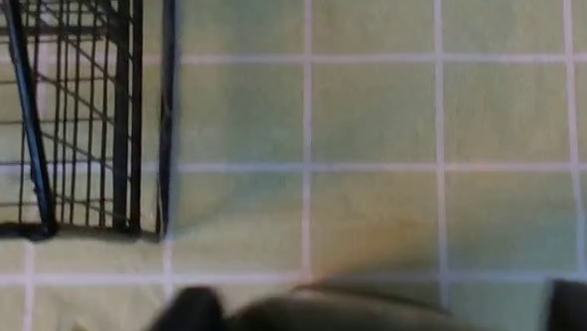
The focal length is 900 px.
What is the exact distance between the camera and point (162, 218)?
0.331 metres

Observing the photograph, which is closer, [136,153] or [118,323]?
[136,153]

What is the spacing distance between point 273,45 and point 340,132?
4.2cm

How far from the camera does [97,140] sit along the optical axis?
0.337 m

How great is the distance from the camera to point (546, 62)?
1.084ft

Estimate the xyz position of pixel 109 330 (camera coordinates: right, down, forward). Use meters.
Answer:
(-0.065, 0.058, 0.329)

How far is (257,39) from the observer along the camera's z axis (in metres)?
0.339

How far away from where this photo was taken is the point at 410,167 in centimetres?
32.9

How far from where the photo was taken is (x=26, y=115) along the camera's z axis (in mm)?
206

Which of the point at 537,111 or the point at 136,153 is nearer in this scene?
the point at 136,153

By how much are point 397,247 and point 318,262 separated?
0.029 meters

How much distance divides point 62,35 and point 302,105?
92 mm

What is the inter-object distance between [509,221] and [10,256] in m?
0.180

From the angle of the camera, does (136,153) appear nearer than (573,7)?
Yes

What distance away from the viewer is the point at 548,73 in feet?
1.082

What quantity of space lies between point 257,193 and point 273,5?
72 millimetres

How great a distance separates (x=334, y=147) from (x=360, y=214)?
26mm

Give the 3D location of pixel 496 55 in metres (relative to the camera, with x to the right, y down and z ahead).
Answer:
(0.076, -0.041, 0.332)

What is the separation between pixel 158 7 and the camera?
34.2cm

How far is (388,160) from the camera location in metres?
0.330

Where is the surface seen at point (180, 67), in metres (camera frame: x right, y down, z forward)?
(-0.042, -0.037, 0.339)
